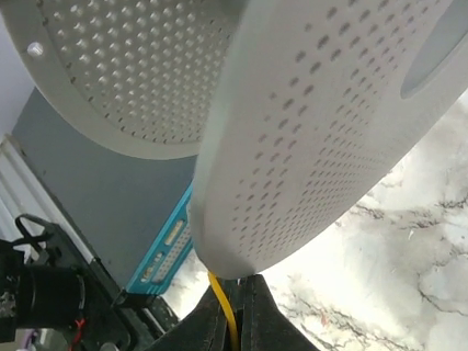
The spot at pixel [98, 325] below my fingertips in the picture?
yes
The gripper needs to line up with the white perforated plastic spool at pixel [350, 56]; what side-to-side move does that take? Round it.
right by 0.02m
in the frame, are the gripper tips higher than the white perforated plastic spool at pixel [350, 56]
no
